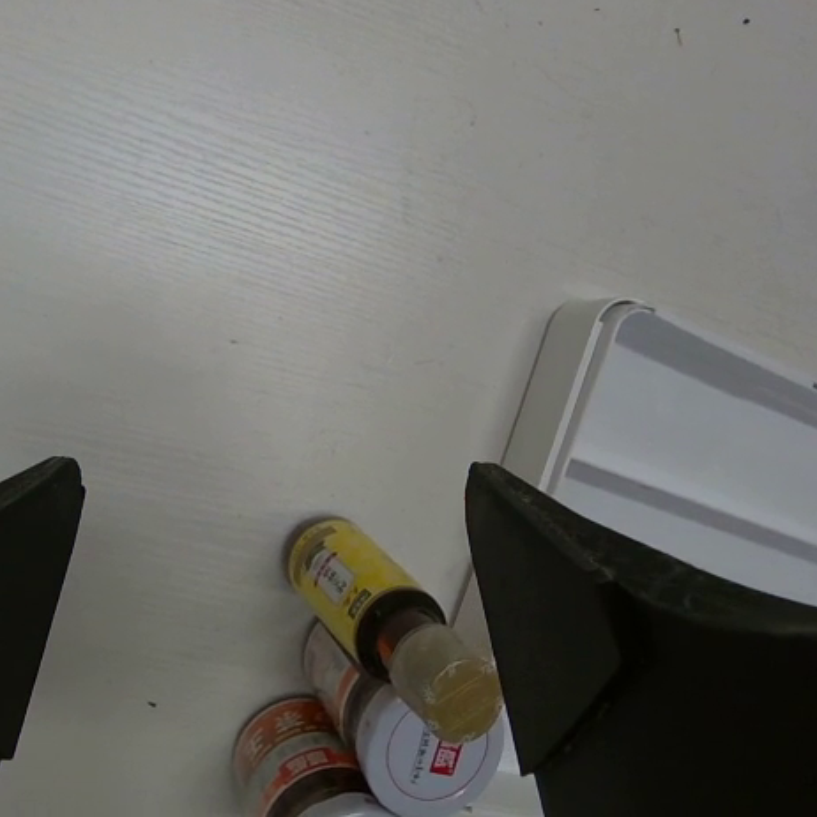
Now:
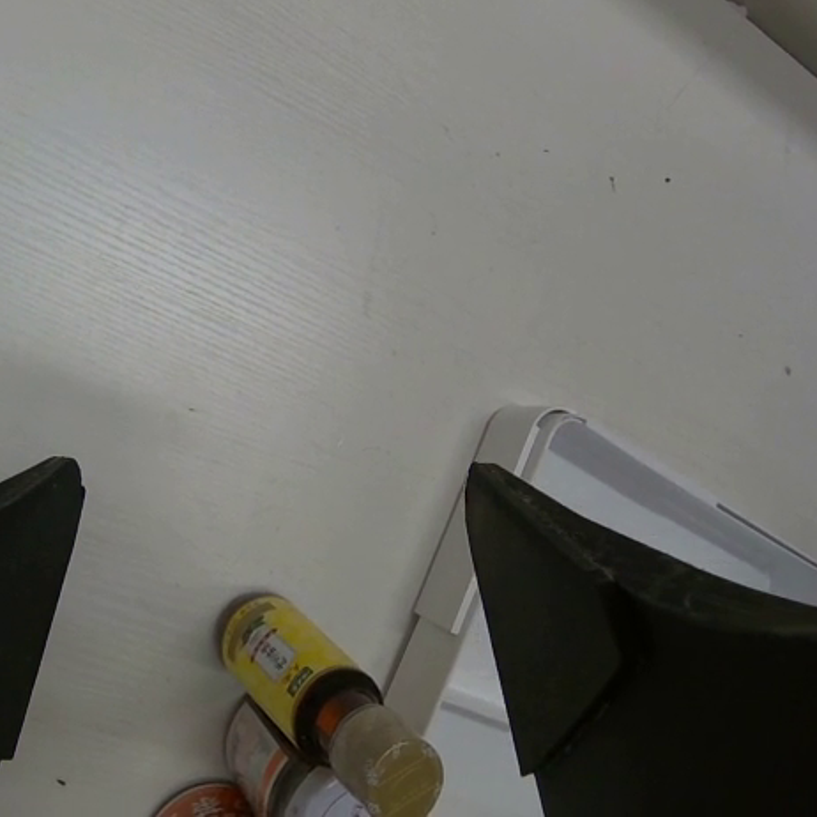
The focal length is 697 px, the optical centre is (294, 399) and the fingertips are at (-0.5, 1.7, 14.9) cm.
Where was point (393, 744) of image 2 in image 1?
[448, 664]
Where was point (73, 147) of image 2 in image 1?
[78, 85]
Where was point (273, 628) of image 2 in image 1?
[333, 552]
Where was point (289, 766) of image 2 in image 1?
[361, 682]
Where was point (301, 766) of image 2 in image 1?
[373, 681]
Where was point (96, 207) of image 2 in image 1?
[111, 146]
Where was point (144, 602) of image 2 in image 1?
[209, 534]
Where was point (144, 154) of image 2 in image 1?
[152, 81]
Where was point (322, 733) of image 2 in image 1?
[383, 652]
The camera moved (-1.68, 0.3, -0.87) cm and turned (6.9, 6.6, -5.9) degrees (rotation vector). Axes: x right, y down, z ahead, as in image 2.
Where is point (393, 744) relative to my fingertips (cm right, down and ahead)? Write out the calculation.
In image 1: (448, 664)
Lens distortion: small
Without the rotation = (448, 664) rotated by (-6.9, -6.6, 5.9) degrees = (338, 771)
Parallax in x = 338 - 393 = -55 px
Pixels from centre = 338 - 294 = 44 px
Depth = (focal length · move right - pixels from centre · move ahead) / parallax = (697 · (-1.68) - 44 · (-0.87)) / (-55) = (-1170.96 - (-38.28)) / (-55) = -1132.68 / (-55) = 20.6 cm
Right of the camera ≈ 2.9 cm
Down from the camera ≈ 10.4 cm
From the fingertips = (right, down, depth) - fingertips = (2.9, 10.4, 20.6) - (-0.5, 1.7, 14.9) = (3.4, 8.7, 5.7) cm
Between the fingers? no
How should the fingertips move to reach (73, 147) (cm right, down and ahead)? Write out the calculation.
In image 1: (78, 85)
Lens distortion: small
Without the rotation = (78, 85) rotated by (-6.9, -6.6, 5.9) degrees = (29, 147)
Parallax in x = 29 - 73 = -44 px
Pixels from centre = 29 - 294 = -265 px
Depth = (focal length · move right - pixels from centre · move ahead) / parallax = (697 · (-1.68) - (-265) · (-0.87)) / (-44) = (-1170.96 - 230.55) / (-44) = -1401.51 / (-44) = 31.9 cm
Right of the camera ≈ -10.2 cm
Down from the camera ≈ -11.6 cm
From the fingertips = (right, down, depth) - fingertips = (-10.2, -11.6, 31.9) - (-0.5, 1.7, 14.9) = (-9.7, -13.3, 17.0) cm
Between the fingers? no
